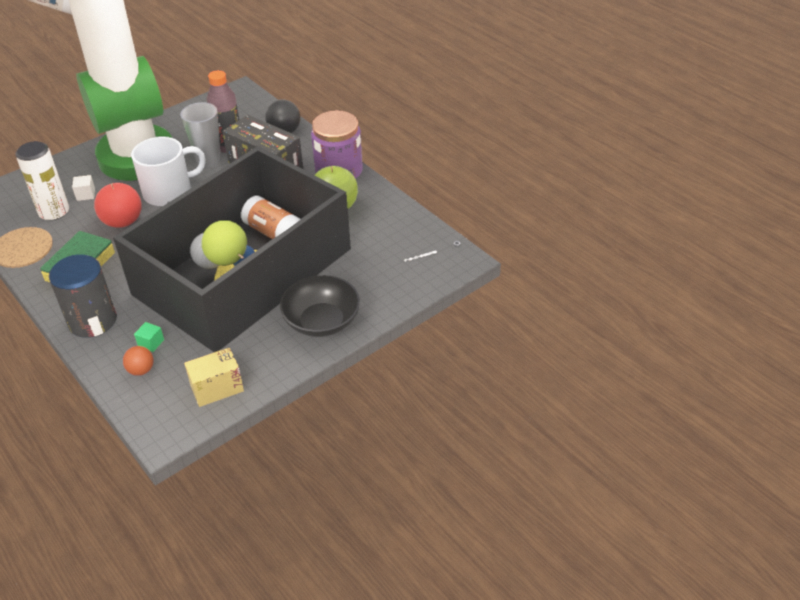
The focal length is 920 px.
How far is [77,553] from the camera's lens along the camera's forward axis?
2091 mm

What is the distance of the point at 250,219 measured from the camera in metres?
1.532

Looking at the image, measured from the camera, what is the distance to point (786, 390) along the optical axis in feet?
7.831

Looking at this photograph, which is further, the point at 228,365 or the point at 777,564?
the point at 777,564

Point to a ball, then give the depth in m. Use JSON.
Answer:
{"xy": [138, 360], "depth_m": 1.309}

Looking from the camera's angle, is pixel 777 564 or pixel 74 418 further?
pixel 74 418

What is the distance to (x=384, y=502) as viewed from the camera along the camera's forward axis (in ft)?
7.122

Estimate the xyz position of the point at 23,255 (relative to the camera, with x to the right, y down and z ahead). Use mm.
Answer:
(-626, -74, 1527)

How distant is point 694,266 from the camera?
2732 mm

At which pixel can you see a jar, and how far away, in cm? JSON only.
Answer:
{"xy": [337, 142], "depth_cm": 159.1}

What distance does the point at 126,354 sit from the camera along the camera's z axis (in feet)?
4.318

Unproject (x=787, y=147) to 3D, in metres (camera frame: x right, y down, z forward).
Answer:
(1.328, -0.522, 3.148)

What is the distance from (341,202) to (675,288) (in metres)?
1.516

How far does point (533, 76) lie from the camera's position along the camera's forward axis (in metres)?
3.510

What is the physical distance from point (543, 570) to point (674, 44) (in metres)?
2.418

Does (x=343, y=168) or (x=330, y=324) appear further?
(x=343, y=168)

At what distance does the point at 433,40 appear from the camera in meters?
3.723

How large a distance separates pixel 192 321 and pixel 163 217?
18.5 centimetres

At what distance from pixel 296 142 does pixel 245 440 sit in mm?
946
